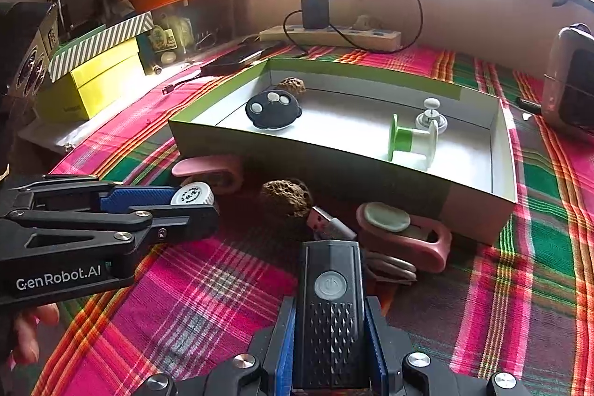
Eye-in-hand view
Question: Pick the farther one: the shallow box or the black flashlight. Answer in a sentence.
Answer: Of the shallow box and the black flashlight, the one with the larger depth is the shallow box.

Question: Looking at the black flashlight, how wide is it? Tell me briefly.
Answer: For the black flashlight, the width is 26 mm.

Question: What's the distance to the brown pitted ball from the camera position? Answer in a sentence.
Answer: Along the camera's viewing axis, the brown pitted ball is 144 mm out.

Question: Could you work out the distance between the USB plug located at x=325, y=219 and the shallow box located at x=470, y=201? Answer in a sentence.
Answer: The 3D distance between the USB plug and the shallow box comes to 74 mm.

